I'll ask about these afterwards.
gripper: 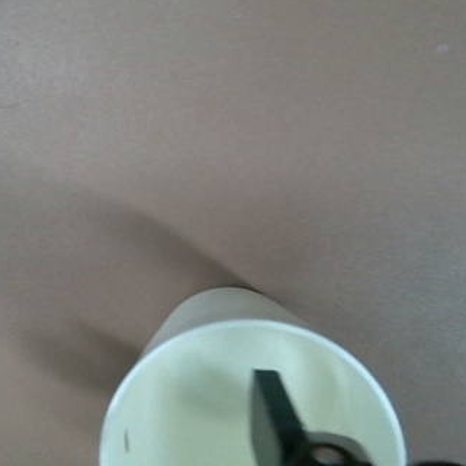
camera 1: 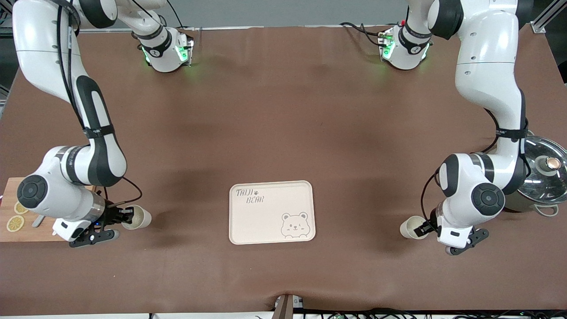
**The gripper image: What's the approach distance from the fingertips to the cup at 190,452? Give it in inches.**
Around 1.4in to go.

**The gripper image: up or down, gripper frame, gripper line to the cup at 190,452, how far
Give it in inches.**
1.3in down relative to the gripper axis.

